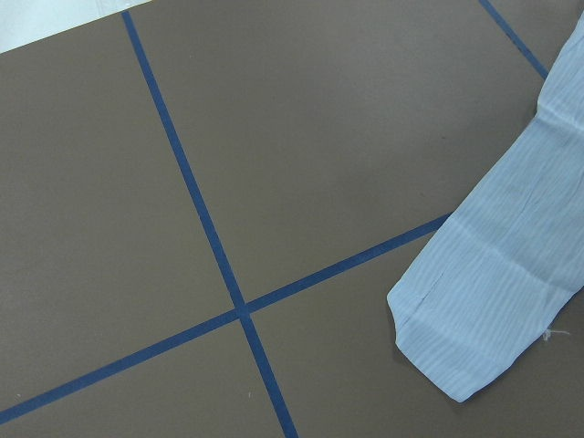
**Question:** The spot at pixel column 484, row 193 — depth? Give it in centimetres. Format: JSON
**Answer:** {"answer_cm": 41.4}

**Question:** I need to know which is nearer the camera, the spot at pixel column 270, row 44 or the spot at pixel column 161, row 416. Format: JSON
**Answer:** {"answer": "spot at pixel column 161, row 416"}

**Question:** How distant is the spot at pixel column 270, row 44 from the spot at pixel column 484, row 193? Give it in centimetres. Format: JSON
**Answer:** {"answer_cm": 28.8}

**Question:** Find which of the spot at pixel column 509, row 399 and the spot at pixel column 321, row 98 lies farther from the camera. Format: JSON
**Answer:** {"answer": "spot at pixel column 321, row 98"}

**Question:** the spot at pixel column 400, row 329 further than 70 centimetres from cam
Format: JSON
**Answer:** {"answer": false}

